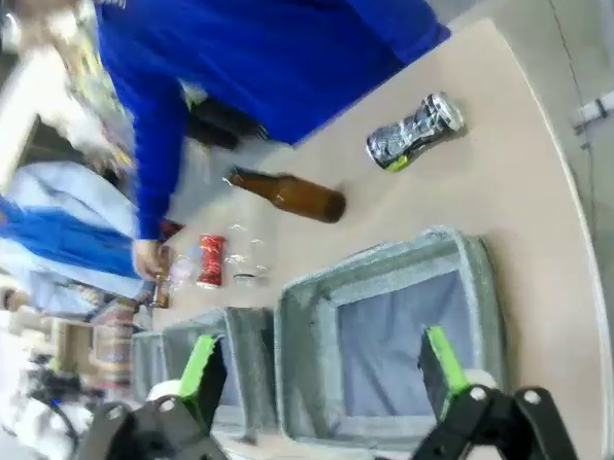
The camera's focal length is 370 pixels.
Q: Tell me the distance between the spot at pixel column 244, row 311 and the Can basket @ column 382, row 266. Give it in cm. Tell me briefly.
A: approx 26.6 cm
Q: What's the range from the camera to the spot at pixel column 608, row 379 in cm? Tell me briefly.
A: About 24.9 cm from the camera.
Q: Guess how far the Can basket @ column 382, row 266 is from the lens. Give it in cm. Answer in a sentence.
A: The depth is 44.2 cm.
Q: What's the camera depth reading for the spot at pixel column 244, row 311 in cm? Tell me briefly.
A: Maybe 60.0 cm.
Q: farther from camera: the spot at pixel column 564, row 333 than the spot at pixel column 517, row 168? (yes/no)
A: no
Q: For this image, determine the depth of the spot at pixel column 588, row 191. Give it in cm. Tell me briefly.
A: Roughly 97.8 cm.
